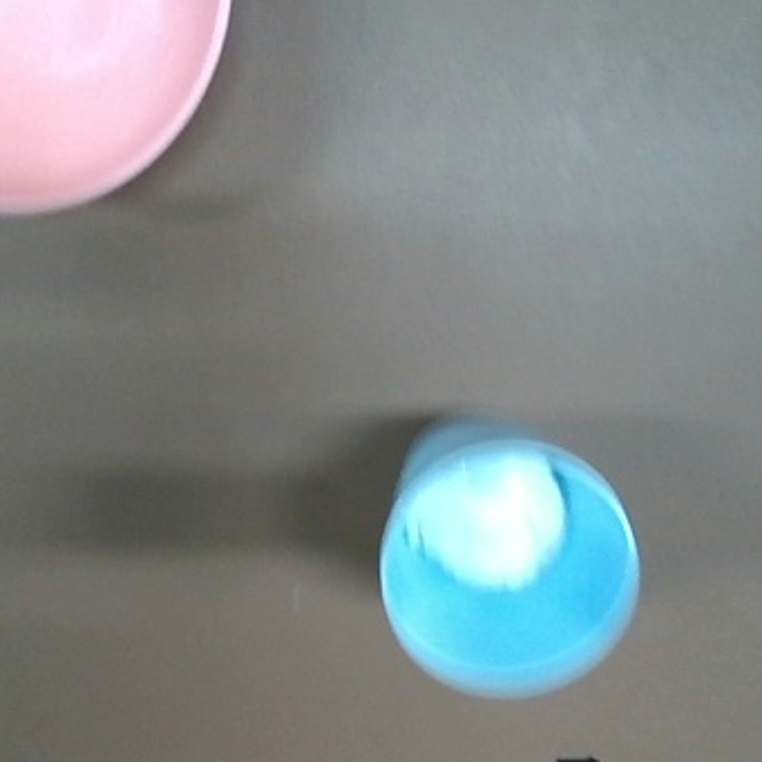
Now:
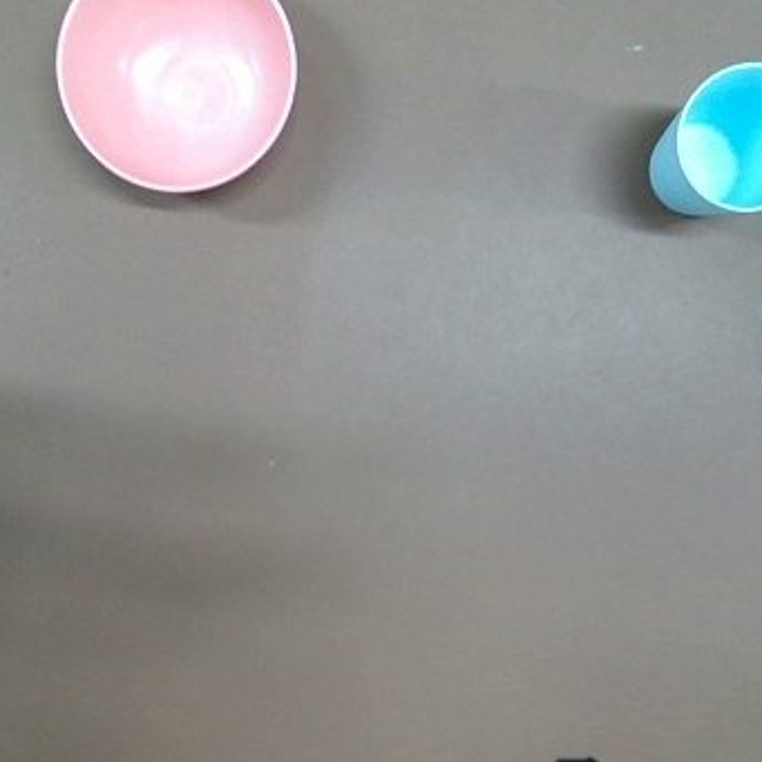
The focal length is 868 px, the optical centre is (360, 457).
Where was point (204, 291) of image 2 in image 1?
[140, 348]
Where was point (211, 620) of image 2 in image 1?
out of view
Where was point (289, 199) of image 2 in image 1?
[257, 170]
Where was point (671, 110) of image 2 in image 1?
out of view
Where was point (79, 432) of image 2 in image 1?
out of view
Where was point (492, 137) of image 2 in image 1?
out of view
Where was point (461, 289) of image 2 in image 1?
[576, 284]
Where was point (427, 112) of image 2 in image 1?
out of view
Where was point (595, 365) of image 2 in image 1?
out of view
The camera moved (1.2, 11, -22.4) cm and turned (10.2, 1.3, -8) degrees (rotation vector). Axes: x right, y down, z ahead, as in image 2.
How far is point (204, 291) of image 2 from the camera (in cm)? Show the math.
In image 1: (140, 348)
Lens distortion: small
Corrected for the turn = (140, 348) rotated by (-10.2, -1.3, 8) degrees = (128, 472)
Shift in y = 472 - 291 = 181 px
Pixels from centre = 472 - 457 = 15 px
Depth = (focal length * move down - pixels from centre * move ahead) / shift = (868 * 11 - 15 * (-22.4)) / 181 = (9548 - (-336)) / 181 = 9884 / 181 = 54.6 cm
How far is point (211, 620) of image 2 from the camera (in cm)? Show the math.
In image 1: out of view, so can't triangulate
Depth ~ 57.4 cm
